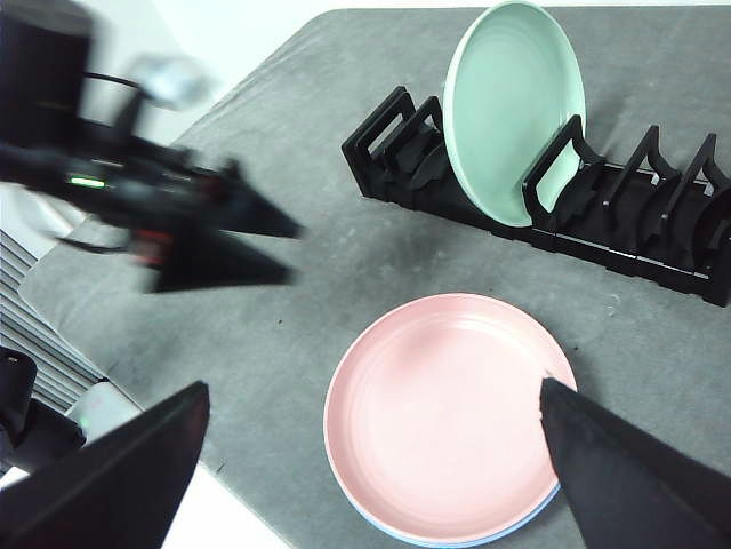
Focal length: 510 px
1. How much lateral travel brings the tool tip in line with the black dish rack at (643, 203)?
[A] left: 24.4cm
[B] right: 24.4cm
[B] right: 24.4cm
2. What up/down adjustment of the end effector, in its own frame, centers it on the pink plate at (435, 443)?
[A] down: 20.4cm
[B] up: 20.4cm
[A] down: 20.4cm
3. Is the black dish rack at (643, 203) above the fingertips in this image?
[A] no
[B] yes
[B] yes
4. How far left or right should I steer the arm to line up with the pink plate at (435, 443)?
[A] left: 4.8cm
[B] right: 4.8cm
[B] right: 4.8cm
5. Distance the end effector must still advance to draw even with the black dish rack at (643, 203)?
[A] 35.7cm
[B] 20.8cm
[A] 35.7cm
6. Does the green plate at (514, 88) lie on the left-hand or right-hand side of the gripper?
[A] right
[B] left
[A] right
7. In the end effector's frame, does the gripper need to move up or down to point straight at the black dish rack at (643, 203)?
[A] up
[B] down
[B] down
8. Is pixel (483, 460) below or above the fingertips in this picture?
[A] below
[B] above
[A] below
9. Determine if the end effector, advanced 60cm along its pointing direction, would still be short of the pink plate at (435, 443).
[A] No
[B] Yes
[A] No
